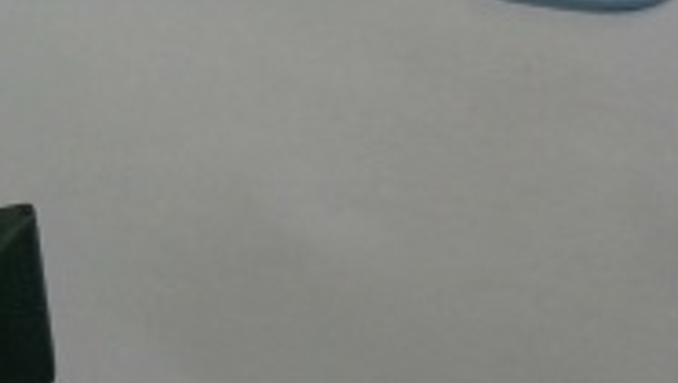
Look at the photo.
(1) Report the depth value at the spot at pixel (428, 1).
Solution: 0.237 metres
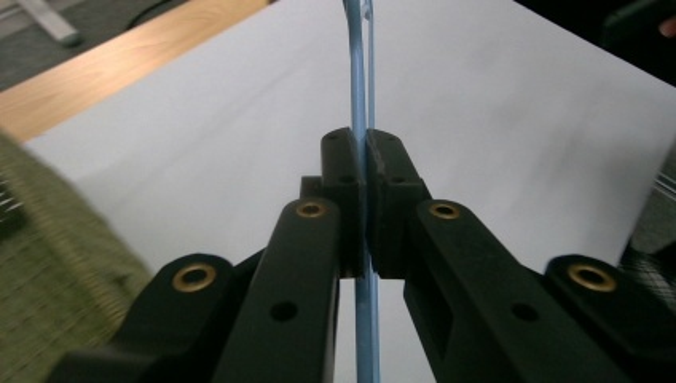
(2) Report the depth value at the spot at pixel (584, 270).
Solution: 0.063 metres
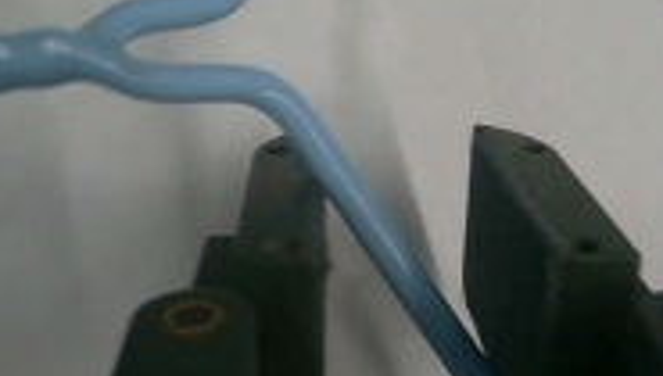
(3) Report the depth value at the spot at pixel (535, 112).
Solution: 0.128 metres
